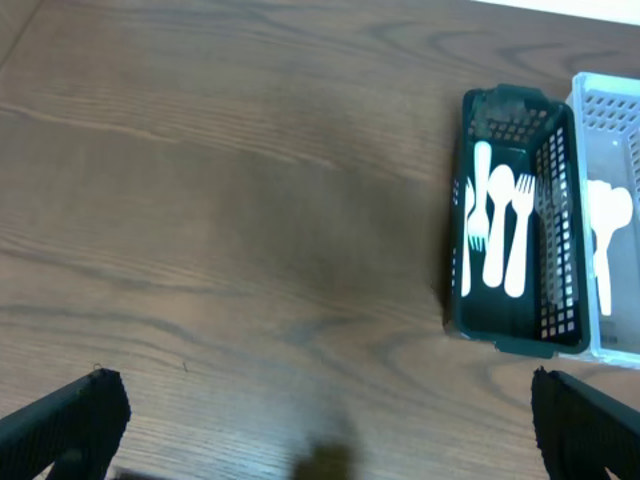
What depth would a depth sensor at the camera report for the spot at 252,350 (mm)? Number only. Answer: 476
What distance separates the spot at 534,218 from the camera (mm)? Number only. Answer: 533
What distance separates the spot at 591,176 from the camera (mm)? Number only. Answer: 559
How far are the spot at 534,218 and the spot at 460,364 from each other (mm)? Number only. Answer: 207
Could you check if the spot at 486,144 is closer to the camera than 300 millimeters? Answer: no
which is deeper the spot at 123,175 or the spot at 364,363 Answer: spot at 123,175
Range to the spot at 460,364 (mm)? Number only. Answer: 471
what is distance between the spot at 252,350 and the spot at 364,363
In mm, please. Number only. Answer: 123
